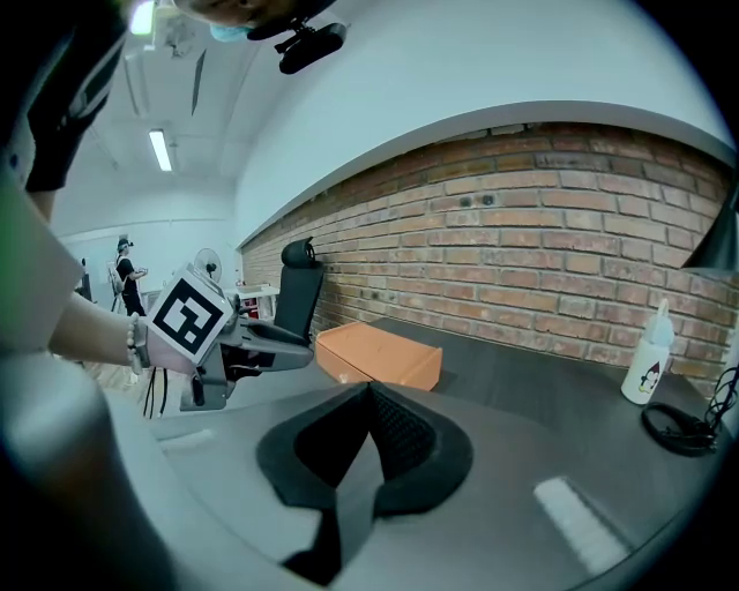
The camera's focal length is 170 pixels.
1. Estimate the camera's range to the spot at pixel (334, 224).
[A] 968 mm
[B] 2115 mm
[C] 1431 mm
A
2. Give me the range from the camera to the spot at pixel (305, 253).
[A] 315 mm
[B] 186 mm
[C] 899 mm
[D] 532 mm
C
3. The spot at pixel (514, 398) is it farther from camera than the spot at pixel (271, 192)?
[A] Yes
[B] No
B
